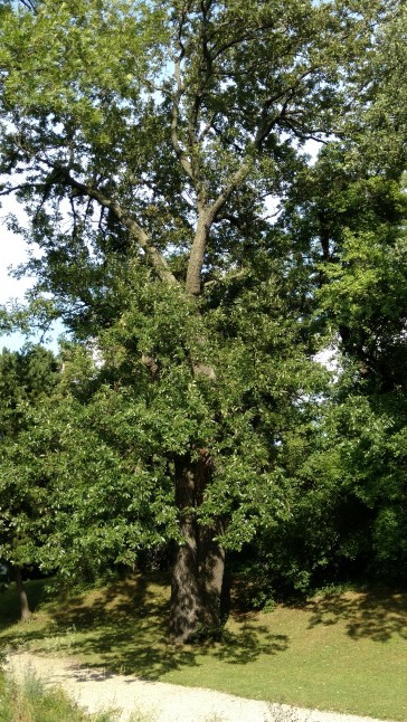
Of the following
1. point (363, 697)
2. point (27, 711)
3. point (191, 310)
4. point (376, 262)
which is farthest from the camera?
point (376, 262)

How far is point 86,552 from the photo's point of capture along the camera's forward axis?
1280 centimetres

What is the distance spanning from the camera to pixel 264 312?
61.2 ft

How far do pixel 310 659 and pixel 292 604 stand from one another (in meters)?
4.98

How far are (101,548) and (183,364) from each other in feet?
13.6

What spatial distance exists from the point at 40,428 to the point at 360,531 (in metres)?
10.3

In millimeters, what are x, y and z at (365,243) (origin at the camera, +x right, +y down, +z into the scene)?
(4213, -3078, 18962)

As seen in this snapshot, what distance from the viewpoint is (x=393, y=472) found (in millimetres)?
17946

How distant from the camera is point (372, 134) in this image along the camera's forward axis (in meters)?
15.2

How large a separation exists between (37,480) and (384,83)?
12021 millimetres

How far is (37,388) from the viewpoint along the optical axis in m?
22.0

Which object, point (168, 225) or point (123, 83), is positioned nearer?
point (123, 83)

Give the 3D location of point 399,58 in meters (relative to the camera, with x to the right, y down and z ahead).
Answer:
(3.53, -5.44, 12.97)

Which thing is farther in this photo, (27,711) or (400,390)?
(400,390)

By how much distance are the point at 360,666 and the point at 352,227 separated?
11.5 metres

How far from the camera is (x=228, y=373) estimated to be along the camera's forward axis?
1540cm

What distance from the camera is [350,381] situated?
18.2 meters

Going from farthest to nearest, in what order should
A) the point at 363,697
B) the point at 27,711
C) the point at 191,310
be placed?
the point at 191,310
the point at 363,697
the point at 27,711

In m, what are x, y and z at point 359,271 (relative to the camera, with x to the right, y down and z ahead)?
(4.00, -2.31, 18.67)

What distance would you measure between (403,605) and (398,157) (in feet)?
37.3

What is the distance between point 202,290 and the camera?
63.0ft

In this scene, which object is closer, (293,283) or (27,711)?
(27,711)

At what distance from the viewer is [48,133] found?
18704 millimetres
